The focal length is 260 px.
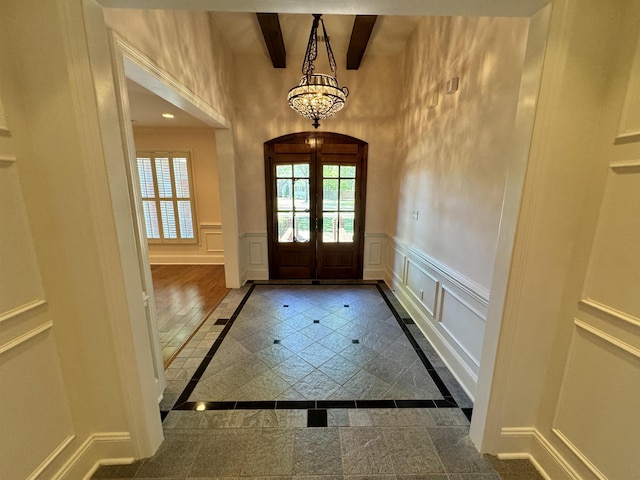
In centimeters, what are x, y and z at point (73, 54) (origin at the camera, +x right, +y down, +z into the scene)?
(-109, -82, 114)

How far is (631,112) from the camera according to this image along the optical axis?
1.13 metres

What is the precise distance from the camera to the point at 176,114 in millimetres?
4113

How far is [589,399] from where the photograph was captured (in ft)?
4.21

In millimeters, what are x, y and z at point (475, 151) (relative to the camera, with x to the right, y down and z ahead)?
(1241, -706, 2062)

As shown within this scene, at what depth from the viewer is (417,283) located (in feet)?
10.7

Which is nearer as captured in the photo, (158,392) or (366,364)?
(158,392)

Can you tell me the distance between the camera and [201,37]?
2.80 m

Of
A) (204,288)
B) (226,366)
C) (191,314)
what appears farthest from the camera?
(204,288)

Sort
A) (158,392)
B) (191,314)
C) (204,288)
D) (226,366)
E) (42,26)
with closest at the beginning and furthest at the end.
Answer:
1. (42,26)
2. (158,392)
3. (226,366)
4. (191,314)
5. (204,288)

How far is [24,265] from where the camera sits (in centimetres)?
118

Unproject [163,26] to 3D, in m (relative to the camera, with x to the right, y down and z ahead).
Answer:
(-1.22, -1.66, 2.02)

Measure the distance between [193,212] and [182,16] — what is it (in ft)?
12.7

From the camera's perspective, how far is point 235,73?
13.3 feet

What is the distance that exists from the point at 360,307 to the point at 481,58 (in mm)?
2941

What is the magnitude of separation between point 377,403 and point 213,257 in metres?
4.80

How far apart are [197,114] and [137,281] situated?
2.23 metres

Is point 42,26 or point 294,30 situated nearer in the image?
point 42,26

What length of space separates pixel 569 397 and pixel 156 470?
234cm

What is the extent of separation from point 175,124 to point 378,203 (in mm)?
4075

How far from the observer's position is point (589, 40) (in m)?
1.17

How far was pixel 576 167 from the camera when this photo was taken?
49.4 inches

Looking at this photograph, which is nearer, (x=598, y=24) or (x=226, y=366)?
(x=598, y=24)
